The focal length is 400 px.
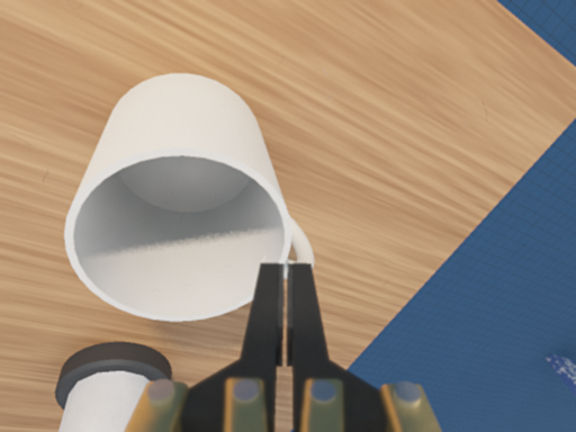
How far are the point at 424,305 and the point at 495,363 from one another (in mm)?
855

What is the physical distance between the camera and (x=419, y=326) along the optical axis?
6.636ft

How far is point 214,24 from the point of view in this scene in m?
0.208

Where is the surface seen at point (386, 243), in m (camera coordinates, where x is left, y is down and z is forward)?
(-0.078, 0.022, 0.322)

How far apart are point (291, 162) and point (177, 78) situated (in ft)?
0.289

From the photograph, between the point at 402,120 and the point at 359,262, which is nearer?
the point at 402,120

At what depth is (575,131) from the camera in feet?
4.928

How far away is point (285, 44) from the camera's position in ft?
0.724

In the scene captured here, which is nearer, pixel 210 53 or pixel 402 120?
pixel 210 53

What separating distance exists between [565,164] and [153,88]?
1.812 metres

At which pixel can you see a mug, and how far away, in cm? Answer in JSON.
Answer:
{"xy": [180, 205], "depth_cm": 26.1}

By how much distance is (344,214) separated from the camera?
297 mm

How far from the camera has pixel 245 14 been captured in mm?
208

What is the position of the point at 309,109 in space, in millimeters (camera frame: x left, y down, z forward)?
(-13, -64, 245)

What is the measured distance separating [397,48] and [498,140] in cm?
10.8

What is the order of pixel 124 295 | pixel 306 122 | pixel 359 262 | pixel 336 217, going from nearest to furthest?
pixel 124 295
pixel 306 122
pixel 336 217
pixel 359 262

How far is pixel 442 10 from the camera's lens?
22.6 cm

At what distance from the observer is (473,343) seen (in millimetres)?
2209
